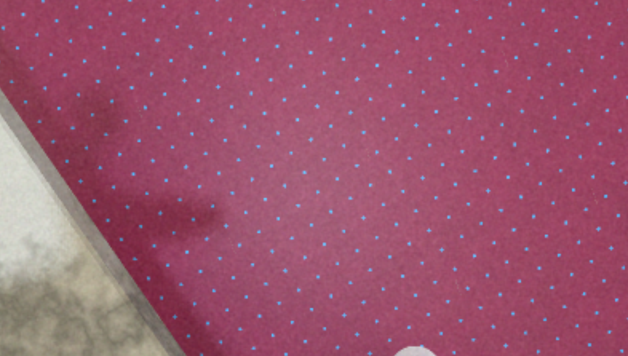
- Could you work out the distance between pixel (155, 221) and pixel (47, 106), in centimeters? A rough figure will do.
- 26 cm
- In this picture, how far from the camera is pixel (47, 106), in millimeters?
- 972 mm
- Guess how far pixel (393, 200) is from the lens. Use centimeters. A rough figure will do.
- 103 cm
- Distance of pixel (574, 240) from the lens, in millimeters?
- 1058 mm
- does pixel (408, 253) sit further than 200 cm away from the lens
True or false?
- False
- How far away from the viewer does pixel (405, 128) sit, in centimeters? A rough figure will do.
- 103 cm
